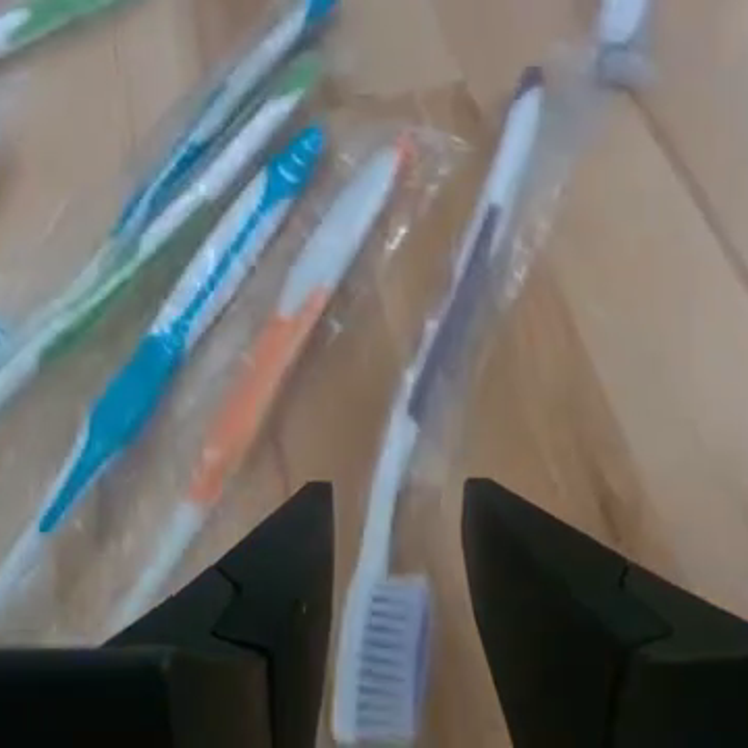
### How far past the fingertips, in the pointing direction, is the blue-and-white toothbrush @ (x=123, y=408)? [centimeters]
5.2cm more.

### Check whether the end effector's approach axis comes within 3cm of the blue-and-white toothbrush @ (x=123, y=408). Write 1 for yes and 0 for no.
0

